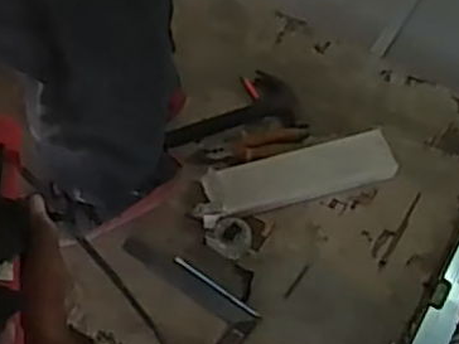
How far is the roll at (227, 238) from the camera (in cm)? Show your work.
Edges: (204, 238), (252, 238)
Actual size ≈ 7.7 cm
Size in the image = 252 − 204 = 48 px
Focal length ≈ 740 px
Depth = focal length × actual size ÷ size in the image = 740 × 7.7 ÷ 48 = 118.7 cm
